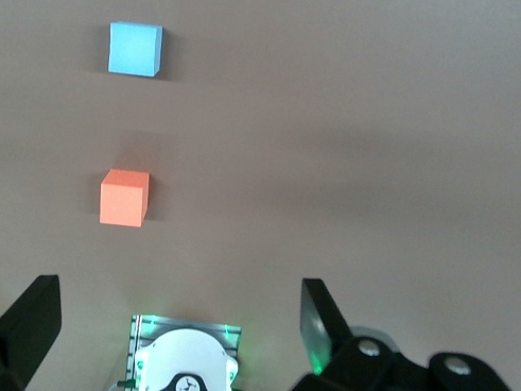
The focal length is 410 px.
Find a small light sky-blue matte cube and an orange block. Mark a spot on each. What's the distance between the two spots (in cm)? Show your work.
Small light sky-blue matte cube: at (135, 40), depth ≈ 52.1 cm
Orange block: at (125, 188), depth ≈ 58.8 cm
Gap in the image plane ≈ 19.7 cm
Depth gap = 58.8 − 52.1 = 6.7 cm
Straight-line distance = √(gap in the image plane² + depth gap²) = √(19.7² + 6.7²) = 20.8 cm
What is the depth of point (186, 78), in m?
0.60
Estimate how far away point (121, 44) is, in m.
0.52
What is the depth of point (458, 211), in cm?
65.6
